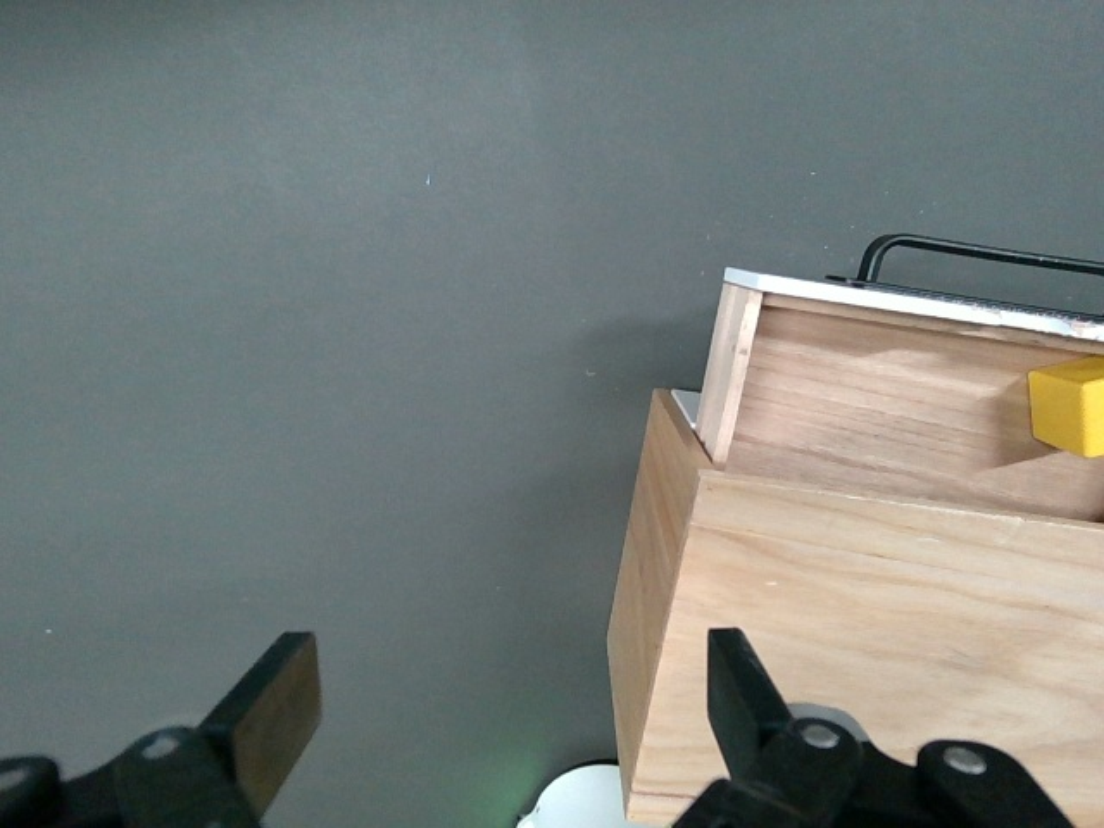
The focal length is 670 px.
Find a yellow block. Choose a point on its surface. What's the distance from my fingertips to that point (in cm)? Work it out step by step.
Where the fingertips would meet: pixel (515, 674), depth ≈ 16.4 cm
Yellow block: pixel (1066, 392), depth ≈ 41.6 cm
Ahead = object depth − fingertip depth = 41.6 − 16.4 = 25.2 cm
Right of the fingertips ≈ 33.0 cm
Down from the fingertips ≈ -8.0 cm
Distance = √(ahead² + right² + down²) = √(25.2² + 33.0² + (-8.0)²) = 42.3 cm
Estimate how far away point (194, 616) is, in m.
0.649
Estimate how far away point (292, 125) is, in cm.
52.2
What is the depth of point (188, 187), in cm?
53.6
